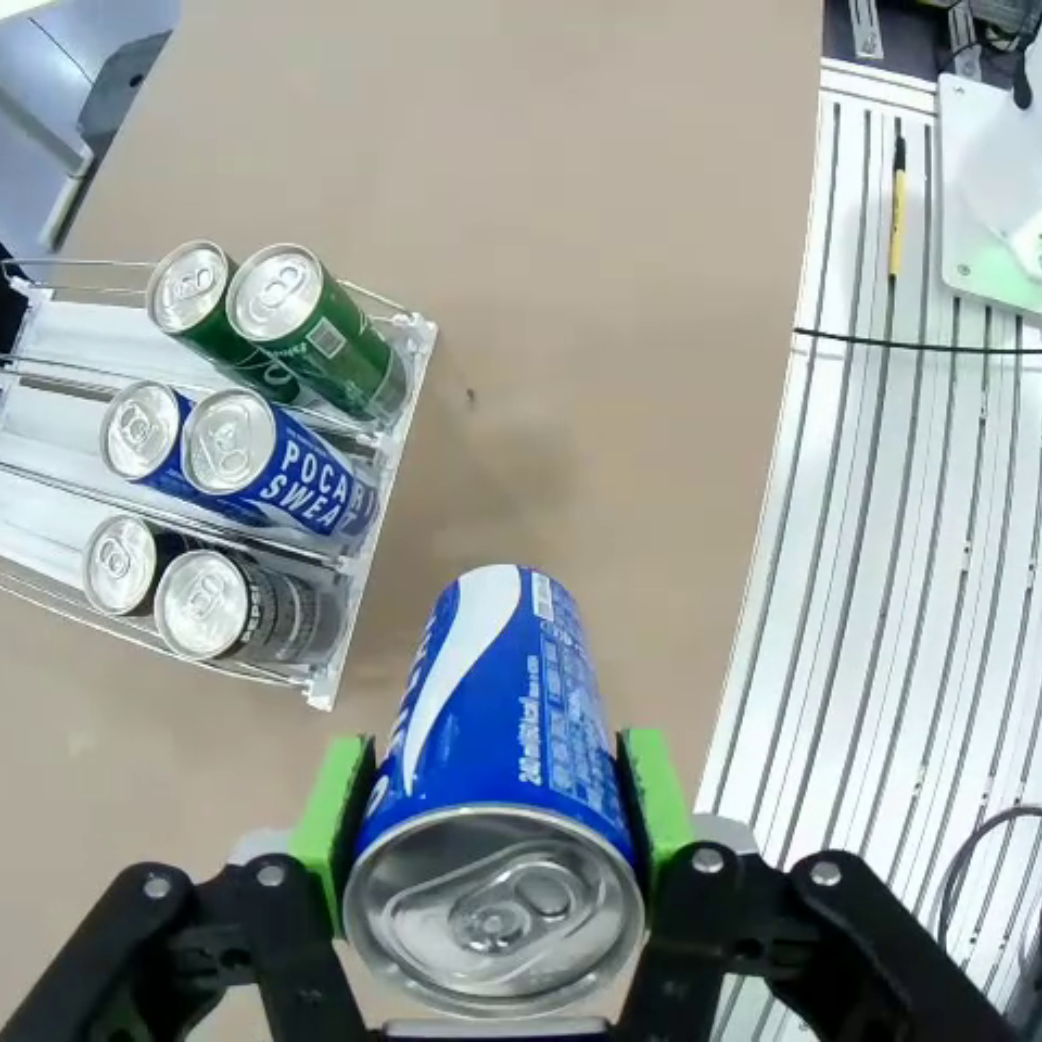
The estimated width of the green can located at (285, 305) is five centimetres.
Going straight from the green can located at (285, 305) to the blue can located at (491, 899) covers thirty centimetres.
When the green can located at (285, 305) and the blue can located at (491, 899) are compared by camera distance, the farther is the green can.
